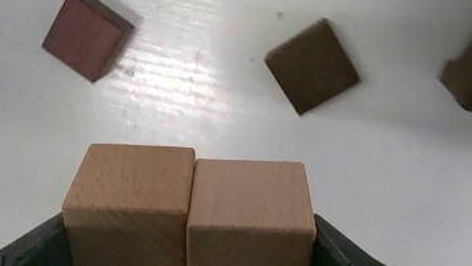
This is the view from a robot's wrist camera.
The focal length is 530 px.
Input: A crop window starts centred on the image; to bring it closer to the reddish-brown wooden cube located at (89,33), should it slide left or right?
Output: Left.
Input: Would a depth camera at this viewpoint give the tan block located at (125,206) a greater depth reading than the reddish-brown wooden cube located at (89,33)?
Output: No.
